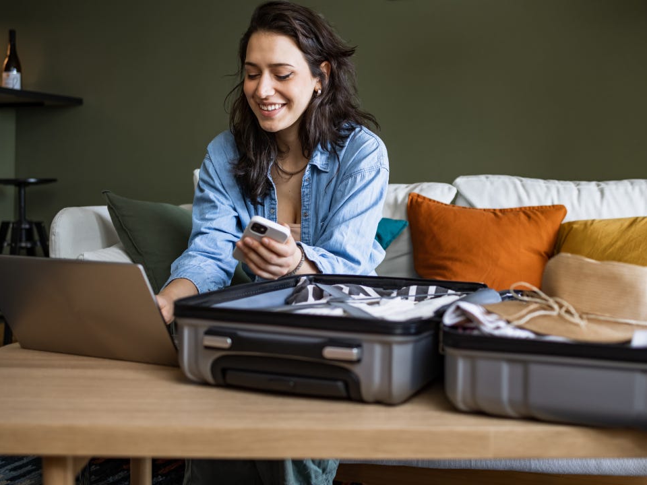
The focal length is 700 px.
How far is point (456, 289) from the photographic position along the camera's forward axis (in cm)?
89

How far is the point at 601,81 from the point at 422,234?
4.15 ft

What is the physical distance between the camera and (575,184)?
2.34 meters

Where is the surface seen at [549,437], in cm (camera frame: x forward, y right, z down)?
(59, 19, 17)

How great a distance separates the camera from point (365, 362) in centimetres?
63

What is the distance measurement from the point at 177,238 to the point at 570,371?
1714 millimetres

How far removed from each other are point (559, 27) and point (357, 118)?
5.79ft

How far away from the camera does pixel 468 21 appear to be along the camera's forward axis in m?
3.13

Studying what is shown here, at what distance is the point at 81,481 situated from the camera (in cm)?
114

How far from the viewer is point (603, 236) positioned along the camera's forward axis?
2012 millimetres

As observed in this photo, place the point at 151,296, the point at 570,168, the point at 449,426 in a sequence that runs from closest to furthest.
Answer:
the point at 449,426 < the point at 151,296 < the point at 570,168

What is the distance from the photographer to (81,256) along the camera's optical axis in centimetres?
213

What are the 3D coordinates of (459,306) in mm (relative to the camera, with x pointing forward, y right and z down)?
(662, 130, 60)

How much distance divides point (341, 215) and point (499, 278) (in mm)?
861

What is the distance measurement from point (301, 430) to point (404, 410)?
10 cm

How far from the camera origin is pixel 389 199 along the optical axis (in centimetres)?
239

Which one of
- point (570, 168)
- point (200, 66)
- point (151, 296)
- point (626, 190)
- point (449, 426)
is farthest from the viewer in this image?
point (200, 66)

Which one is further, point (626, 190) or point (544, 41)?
point (544, 41)

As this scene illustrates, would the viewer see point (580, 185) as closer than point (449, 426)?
No

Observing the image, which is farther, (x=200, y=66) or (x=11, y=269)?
(x=200, y=66)

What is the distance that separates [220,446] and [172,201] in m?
3.30

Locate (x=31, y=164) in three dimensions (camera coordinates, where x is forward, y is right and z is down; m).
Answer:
(4.20, -1.70, -0.46)

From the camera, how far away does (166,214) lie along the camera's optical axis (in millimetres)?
2204
